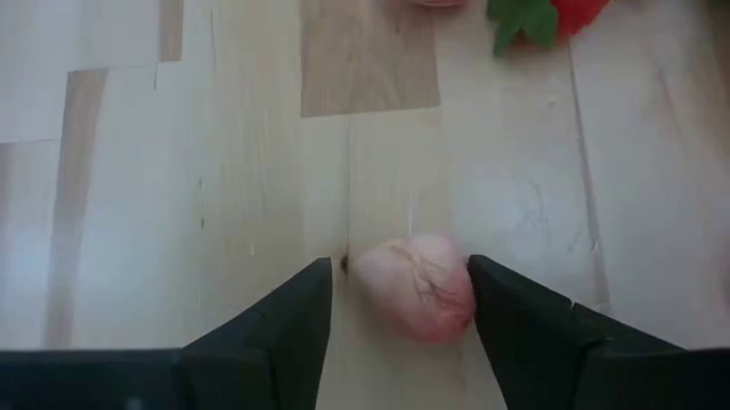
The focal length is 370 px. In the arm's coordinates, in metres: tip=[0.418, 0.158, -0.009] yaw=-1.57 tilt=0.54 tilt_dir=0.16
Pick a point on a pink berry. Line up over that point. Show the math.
Pink berry: pixel (415, 286)
Where the gripper would land: (402, 270)
Error right in the picture ≈ 0.003 m
Error up in the picture ≈ -0.004 m
Picture right, in the arm's axes = (cos(yaw), sin(yaw)) = (cos(-1.57), sin(-1.57)) = (0.001, -1.000)
Picture up, in the arm's axes = (-sin(yaw), cos(yaw)) = (1.000, 0.001)
Move = error right × picture right + error up × picture up = 0.003 × (0.001, -1.000) + (-0.004) × (1.000, 0.001) = (-0.004, -0.003) m
Target = tip + move = (0.418, 0.158) + (-0.004, -0.003) = (0.414, 0.155) m
Distance to move = √((-0.004)² + (-0.003)²) = 0.005 m
Lined up already (within 0.02 m)? 0.005 < 0.02, so yes
